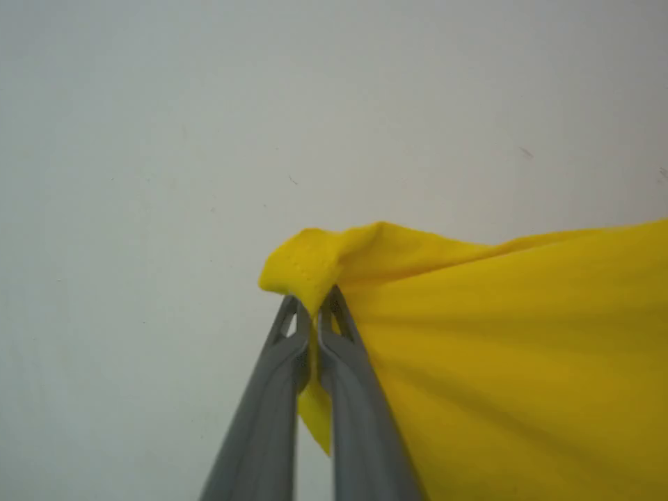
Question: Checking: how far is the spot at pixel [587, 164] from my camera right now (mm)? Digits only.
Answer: 294

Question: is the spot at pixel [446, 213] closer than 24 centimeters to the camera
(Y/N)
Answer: N

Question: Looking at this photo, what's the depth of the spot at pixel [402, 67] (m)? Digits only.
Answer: 0.311

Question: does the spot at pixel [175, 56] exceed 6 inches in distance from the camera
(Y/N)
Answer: Y

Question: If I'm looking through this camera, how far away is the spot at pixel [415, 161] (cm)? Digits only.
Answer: 31.0

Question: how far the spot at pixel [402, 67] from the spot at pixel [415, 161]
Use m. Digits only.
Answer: 0.088

